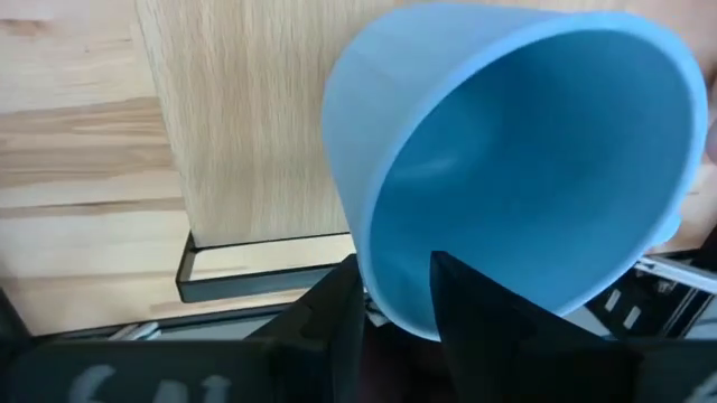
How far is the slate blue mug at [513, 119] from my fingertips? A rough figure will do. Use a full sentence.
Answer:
Distance from the claw tips to the slate blue mug at [513, 119] is estimated at 9 cm.
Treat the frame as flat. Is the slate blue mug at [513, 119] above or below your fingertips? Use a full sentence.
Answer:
The slate blue mug at [513, 119] appears above the fingertips in the frame.
